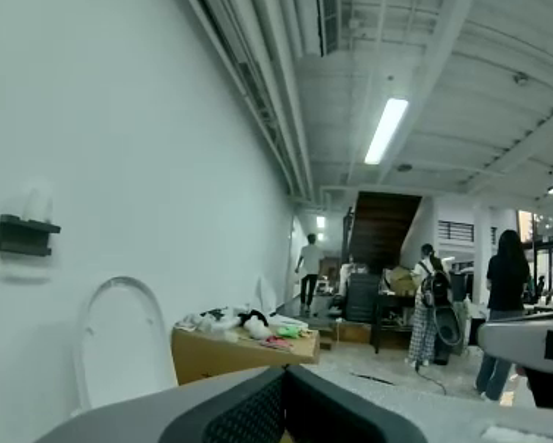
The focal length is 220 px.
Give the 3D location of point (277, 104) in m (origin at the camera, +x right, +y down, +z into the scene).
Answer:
(0.008, -1.140, 2.075)

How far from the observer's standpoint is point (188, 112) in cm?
130.8

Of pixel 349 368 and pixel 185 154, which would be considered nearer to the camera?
pixel 185 154

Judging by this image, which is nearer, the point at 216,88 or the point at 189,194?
the point at 189,194

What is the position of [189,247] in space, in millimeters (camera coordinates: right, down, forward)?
(-555, 157, 1368)

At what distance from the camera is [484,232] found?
129.60 inches

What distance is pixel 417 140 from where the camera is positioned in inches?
107.88

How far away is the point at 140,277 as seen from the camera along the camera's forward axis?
0.955m

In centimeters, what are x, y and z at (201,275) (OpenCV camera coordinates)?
(-53.1, 37.0, 149.2)

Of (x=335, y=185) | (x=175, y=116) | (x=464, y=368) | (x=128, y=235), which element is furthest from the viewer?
(x=335, y=185)

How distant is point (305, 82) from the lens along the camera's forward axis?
219.1 cm

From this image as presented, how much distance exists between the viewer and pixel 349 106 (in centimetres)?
242.0

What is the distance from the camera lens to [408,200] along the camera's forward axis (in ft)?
13.768

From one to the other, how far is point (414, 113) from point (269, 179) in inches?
77.82

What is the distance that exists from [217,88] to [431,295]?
3.019 meters

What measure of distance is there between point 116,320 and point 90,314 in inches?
4.19

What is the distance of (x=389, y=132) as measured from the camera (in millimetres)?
2214

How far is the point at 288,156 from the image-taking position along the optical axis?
3184 millimetres

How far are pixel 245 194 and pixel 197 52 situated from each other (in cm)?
133.3

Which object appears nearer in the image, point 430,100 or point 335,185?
point 430,100

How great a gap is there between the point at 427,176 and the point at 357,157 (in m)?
1.576

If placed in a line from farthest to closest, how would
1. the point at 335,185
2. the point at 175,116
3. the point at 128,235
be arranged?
the point at 335,185
the point at 175,116
the point at 128,235

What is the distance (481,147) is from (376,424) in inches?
155.42
